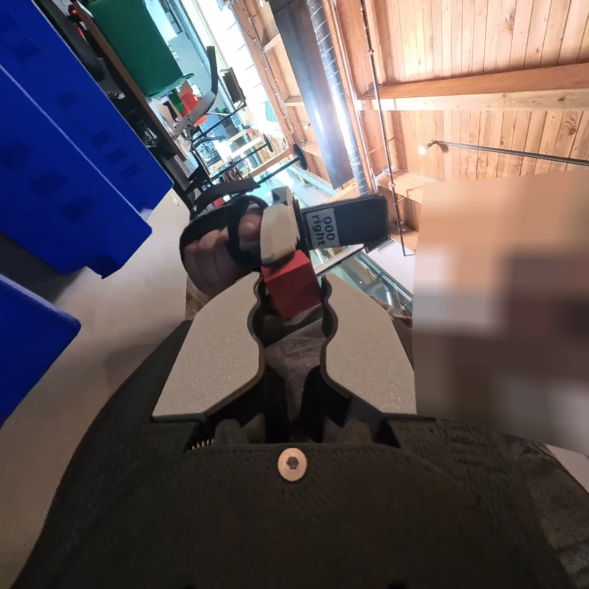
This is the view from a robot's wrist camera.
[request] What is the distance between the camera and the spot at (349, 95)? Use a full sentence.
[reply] The camera sees the spot at (349, 95) at a depth of 3531 millimeters.
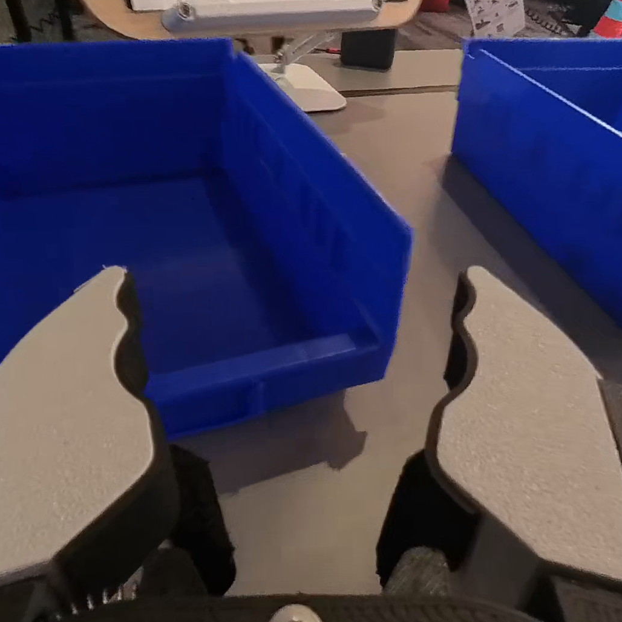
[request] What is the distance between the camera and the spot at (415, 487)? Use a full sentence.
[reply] The camera sees the spot at (415, 487) at a depth of 216 millimeters.
